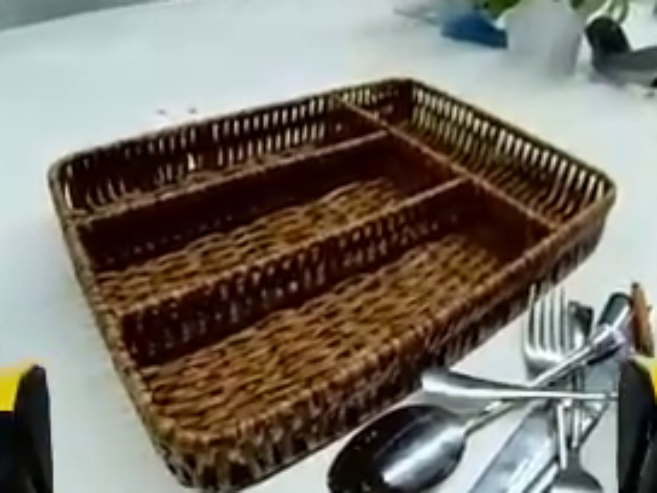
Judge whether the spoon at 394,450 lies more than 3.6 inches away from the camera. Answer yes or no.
Yes.
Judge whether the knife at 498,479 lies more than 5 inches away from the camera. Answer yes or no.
Yes.
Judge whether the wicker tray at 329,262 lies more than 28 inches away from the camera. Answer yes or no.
No.
